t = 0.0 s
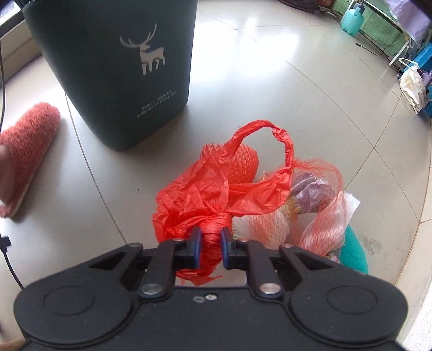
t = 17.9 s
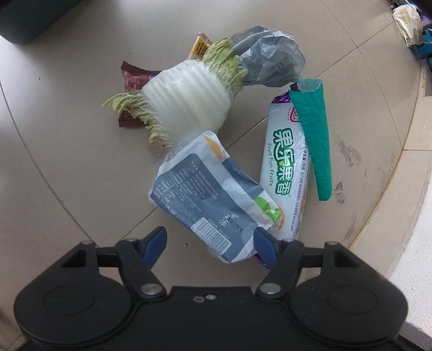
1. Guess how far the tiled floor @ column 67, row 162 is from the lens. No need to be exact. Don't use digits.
Nineteen centimetres
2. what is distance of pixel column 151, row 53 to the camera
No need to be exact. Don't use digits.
Twenty centimetres
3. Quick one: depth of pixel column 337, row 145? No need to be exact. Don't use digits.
Twenty-nine centimetres
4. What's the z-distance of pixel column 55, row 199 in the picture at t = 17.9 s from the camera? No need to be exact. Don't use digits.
Nineteen centimetres
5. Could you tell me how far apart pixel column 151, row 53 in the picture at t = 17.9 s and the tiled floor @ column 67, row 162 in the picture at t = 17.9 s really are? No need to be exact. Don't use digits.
Seventeen centimetres
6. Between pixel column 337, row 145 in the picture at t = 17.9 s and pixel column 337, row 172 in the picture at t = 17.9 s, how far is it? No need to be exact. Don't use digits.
Four centimetres
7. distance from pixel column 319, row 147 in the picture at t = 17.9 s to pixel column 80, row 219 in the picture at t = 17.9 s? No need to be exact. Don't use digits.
Twenty-nine centimetres
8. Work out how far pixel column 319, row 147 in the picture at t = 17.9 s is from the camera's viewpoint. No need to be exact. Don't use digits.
Twenty centimetres
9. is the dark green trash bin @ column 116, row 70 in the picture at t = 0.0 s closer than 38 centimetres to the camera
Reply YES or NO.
YES
